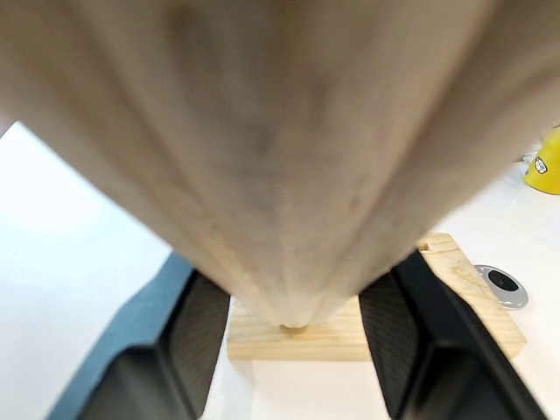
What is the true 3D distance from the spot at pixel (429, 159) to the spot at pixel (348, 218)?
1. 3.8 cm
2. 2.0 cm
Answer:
2
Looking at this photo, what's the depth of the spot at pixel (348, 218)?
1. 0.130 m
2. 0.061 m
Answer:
2
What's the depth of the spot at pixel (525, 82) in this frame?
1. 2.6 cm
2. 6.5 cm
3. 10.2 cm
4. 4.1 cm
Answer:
4
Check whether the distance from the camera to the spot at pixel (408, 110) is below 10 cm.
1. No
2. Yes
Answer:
2
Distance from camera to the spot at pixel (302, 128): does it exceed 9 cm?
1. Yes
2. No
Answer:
2
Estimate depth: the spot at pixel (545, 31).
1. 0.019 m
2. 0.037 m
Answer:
2
